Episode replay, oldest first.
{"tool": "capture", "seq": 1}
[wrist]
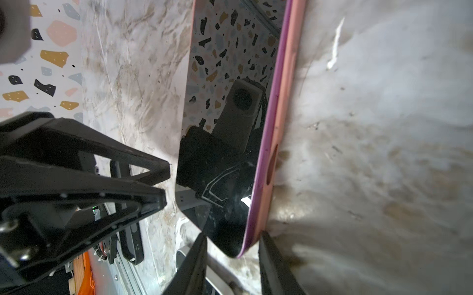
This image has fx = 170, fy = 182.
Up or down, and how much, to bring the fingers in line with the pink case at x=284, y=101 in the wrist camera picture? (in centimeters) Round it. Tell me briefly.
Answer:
About 7 cm up.
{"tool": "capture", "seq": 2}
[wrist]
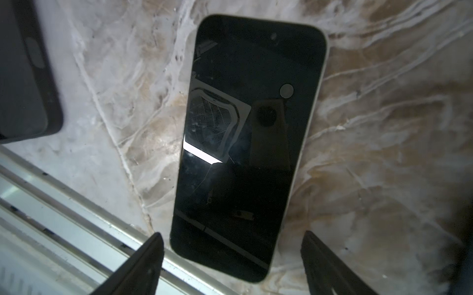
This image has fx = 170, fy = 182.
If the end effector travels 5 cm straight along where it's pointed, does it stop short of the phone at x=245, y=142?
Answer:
Nope
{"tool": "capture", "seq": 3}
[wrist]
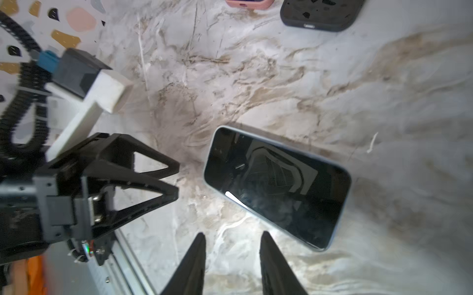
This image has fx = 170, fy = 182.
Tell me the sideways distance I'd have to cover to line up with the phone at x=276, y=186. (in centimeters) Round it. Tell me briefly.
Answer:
4 cm to the right, approximately.
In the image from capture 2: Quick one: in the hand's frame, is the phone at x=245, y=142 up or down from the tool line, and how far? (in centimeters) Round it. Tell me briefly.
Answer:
Looks like 4 cm up.
